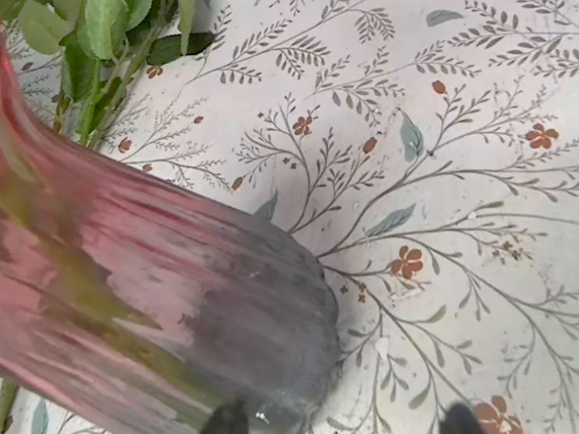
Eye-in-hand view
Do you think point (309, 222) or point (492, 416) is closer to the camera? Point (492, 416) is closer.
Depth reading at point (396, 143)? About 31.7 centimeters from the camera.
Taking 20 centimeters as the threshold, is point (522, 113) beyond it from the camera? yes
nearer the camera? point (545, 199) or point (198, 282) That would be point (198, 282).
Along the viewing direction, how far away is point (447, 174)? Roughly 29.6 centimeters from the viewpoint.
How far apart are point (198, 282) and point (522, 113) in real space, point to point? Just about 18.9 centimeters.
